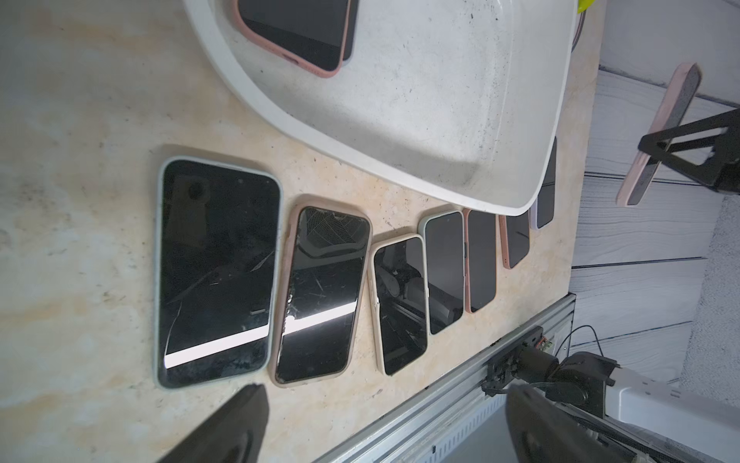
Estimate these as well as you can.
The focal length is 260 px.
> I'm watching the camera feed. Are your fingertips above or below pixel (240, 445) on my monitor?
above
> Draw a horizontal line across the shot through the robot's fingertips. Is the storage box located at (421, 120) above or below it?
above
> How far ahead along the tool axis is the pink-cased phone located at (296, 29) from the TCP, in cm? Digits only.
16.3
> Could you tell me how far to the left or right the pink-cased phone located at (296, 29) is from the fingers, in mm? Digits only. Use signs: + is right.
-57
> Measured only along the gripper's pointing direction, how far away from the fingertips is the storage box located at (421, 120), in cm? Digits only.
23.7
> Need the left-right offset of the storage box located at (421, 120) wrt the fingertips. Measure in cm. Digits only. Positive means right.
4.6
